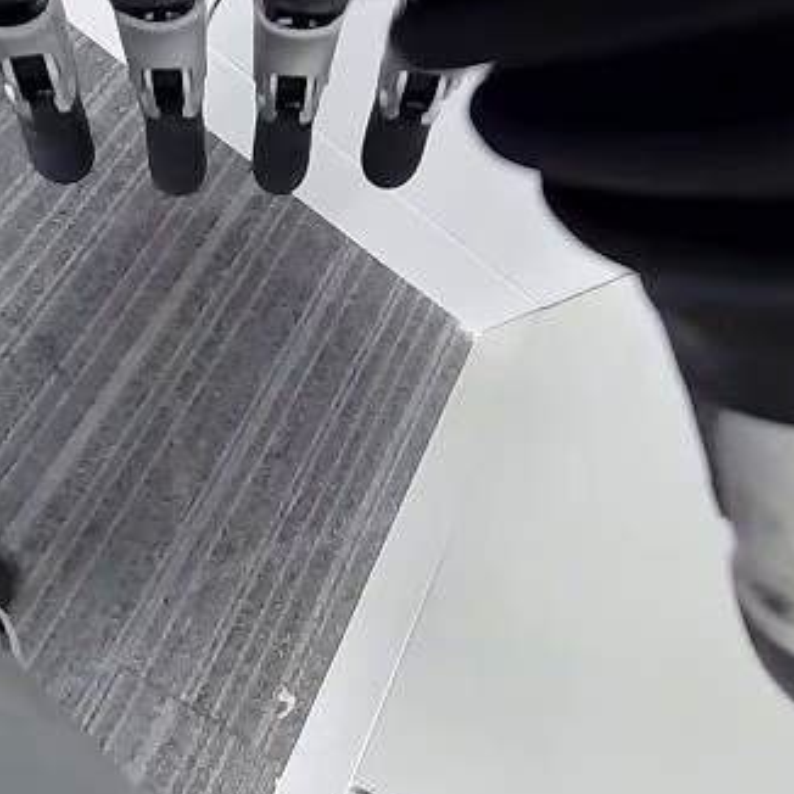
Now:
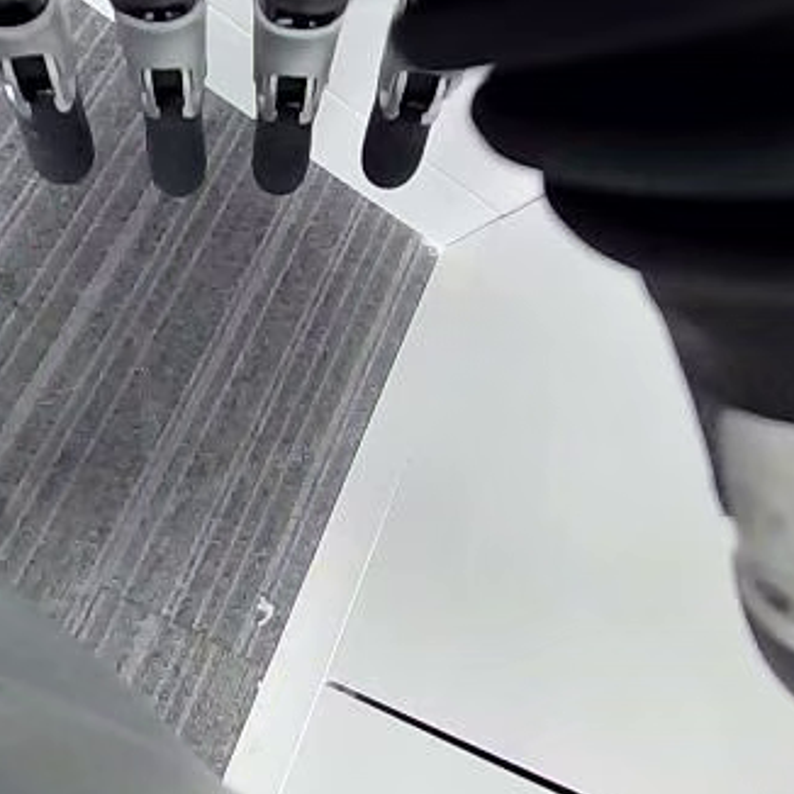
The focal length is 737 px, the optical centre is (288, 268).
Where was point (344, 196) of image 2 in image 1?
[382, 277]
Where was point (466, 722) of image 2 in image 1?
out of view
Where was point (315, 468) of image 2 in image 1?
[343, 553]
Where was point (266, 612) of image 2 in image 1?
[287, 704]
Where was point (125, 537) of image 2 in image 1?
[148, 614]
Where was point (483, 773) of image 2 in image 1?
out of view
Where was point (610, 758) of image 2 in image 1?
out of view
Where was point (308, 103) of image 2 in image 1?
on the gripper
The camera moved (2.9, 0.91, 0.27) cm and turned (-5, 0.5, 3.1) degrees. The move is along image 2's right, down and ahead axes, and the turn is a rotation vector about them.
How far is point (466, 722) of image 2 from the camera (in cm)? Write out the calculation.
In image 1: out of view, so can't triangulate
Estimated depth ≈ 37.8 cm
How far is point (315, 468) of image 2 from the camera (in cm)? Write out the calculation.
In image 1: (343, 553)
Lens distortion: small
With the camera's turn undone = (343, 553) rotated by (5, -0.5, -3.1) degrees = (348, 478)
Shift in x = 348 − 315 = 33 px
Pixels from centre = 348 − 288 = 60 px
Depth = (focal length × move right − pixels from centre × move ahead) / shift = (737 × 2.9 − 60 × 0.27) / 33 = (2137.3 − 16.2) / 33 = 2121.1 / 33 = 64.3 cm
